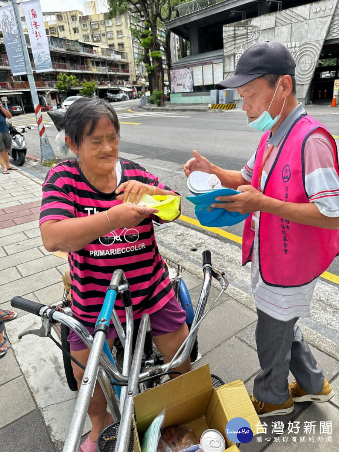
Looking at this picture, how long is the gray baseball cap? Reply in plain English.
Around 0.28 m, longest side.

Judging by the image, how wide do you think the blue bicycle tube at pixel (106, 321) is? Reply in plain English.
It's about 0.04 m across.

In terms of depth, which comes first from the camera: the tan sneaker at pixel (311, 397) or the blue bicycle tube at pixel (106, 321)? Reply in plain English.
It's the blue bicycle tube.

